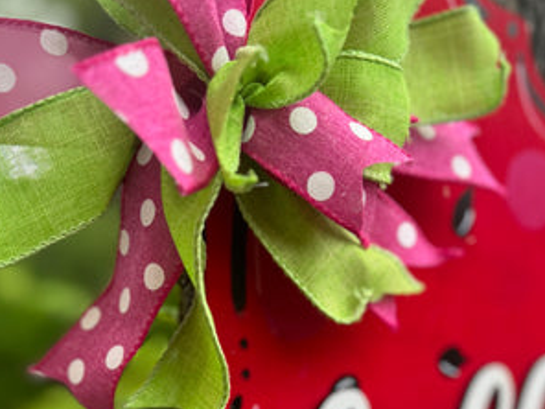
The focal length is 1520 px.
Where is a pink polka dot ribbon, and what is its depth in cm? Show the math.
Position in the image: (120, 299)
Endpoints: (83, 406), (161, 170)
Size in the image = √((161 − 83)² + (406 − 170)²) = 249 px
Physical size ≈ 14.0 cm
Depth = focal length × physical size / size in the image = 1520 × 14.0 / 249 = 85.5 cm
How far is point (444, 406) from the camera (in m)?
1.036
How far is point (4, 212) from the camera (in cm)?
82.6
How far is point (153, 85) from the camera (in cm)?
76.1
